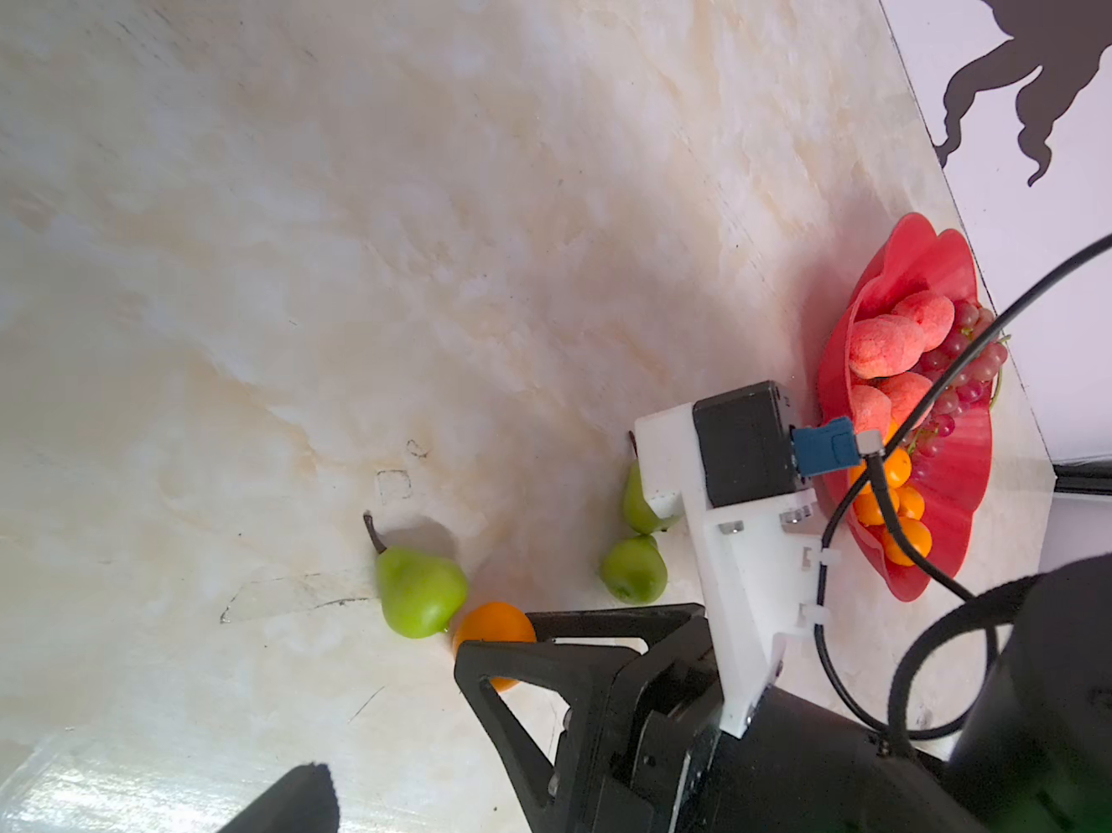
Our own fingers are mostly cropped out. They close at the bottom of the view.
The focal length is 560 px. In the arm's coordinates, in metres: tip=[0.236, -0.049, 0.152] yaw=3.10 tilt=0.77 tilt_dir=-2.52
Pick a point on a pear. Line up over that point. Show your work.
Pear: pixel (422, 581)
Spot straight below the gripper: (349, 619)
Offset right in the picture ≈ 0.018 m
Offset up in the picture ≈ 0.015 m
Picture right, in the arm's axes = (cos(yaw), sin(yaw)) = (cos(3.10), sin(3.10)) = (-0.999, 0.042)
Picture up, in the arm's axes = (-sin(yaw), cos(yaw)) = (-0.042, -0.999)
Move = offset right × picture right + offset up × picture up = 0.018 × (-0.999, 0.042) + 0.015 × (-0.042, -0.999) = (-0.019, -0.014) m
Goal = tip + move = (0.236, -0.049) + (-0.019, -0.014) = (0.217, -0.063) m
Distance to move = √((-0.019)² + (-0.014)²) = 0.024 m
Already lined up (within 0.02 m)? 0.024 ≥ 0.02, so no
